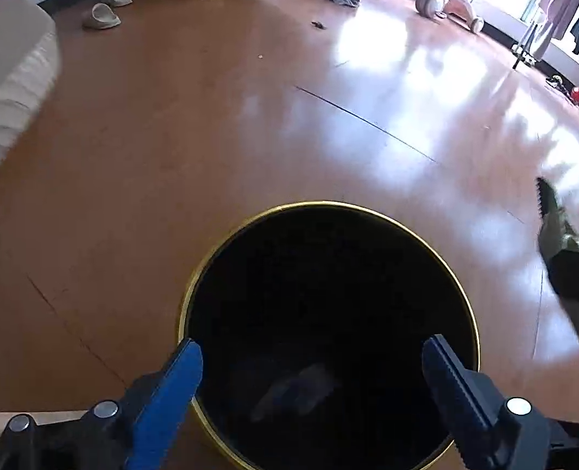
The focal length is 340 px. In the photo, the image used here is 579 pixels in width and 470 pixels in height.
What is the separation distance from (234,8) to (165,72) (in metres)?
0.666

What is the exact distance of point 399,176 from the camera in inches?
28.28

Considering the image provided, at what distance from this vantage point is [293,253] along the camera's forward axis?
0.332 metres

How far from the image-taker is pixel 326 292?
1.274 ft

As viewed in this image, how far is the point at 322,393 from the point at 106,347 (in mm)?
317

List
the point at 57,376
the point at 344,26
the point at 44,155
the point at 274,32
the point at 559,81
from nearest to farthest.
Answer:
1. the point at 57,376
2. the point at 44,155
3. the point at 274,32
4. the point at 344,26
5. the point at 559,81

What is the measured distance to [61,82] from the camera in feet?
2.510

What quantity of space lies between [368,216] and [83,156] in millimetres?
627

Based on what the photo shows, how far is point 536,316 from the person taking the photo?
1.863ft

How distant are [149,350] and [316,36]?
1.202m

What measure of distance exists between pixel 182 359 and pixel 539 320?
2.498ft

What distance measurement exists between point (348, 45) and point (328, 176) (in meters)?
0.767

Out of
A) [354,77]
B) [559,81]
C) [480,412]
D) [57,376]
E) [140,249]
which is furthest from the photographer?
[559,81]

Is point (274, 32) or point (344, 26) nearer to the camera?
point (274, 32)

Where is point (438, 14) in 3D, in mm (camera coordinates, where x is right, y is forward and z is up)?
(991, 1755, 1542)

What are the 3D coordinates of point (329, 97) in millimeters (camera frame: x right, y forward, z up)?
(107, 857, 379)

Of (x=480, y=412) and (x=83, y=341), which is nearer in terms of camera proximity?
(x=480, y=412)

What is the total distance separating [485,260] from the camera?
2.054 ft

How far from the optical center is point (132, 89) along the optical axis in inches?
30.04

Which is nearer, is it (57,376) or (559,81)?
(57,376)

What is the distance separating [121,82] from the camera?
0.778 meters

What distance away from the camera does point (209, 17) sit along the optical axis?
1.115m

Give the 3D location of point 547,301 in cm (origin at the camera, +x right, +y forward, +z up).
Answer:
(60.5, 59.9, -14.9)
